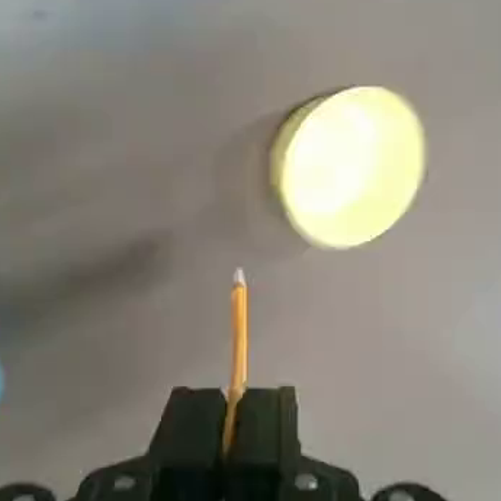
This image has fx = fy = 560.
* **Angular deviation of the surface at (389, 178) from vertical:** 30 deg
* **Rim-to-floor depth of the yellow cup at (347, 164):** 4 centimeters
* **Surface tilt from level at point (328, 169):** 2 deg
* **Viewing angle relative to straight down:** 32 deg
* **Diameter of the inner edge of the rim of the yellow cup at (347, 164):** 11 centimeters
